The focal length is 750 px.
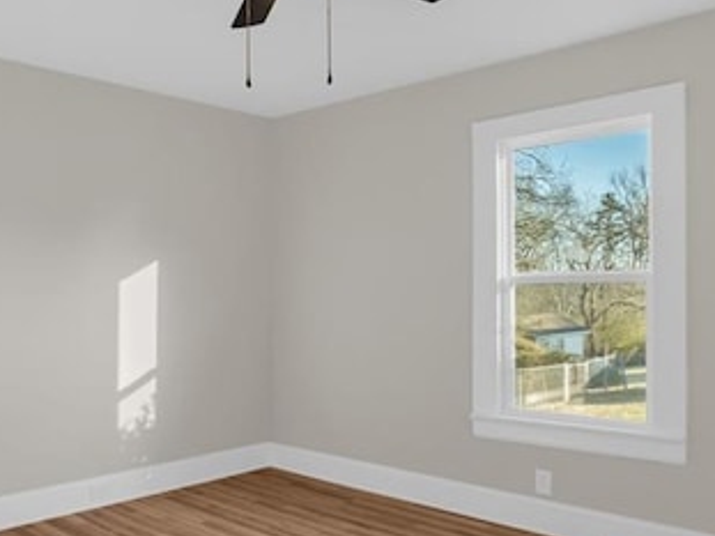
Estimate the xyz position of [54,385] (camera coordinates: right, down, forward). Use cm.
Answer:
(-181, 70, 418)

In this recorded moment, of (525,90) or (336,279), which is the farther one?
(336,279)

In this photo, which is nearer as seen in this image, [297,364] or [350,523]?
[350,523]

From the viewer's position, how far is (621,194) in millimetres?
4229

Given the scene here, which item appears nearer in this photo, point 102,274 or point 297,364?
point 102,274

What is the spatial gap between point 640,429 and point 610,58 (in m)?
1.90

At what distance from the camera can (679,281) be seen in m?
3.89

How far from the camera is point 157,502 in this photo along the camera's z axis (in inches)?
178

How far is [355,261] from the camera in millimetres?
5185

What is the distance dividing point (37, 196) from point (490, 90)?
107 inches

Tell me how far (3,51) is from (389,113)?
2418 millimetres

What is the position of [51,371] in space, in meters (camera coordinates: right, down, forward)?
(-1.82, 0.61, 4.18)

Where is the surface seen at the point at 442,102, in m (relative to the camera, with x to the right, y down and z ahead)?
(0.49, -1.01, 4.78)

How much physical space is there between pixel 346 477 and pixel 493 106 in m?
2.58

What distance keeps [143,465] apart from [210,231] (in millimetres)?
1696

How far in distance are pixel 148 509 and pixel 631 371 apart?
2848 millimetres

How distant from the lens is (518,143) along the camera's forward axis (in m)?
4.54

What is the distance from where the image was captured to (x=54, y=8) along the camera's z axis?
334 centimetres

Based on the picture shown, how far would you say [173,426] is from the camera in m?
4.91

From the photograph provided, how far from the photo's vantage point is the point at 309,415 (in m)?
5.41

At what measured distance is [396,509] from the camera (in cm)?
462
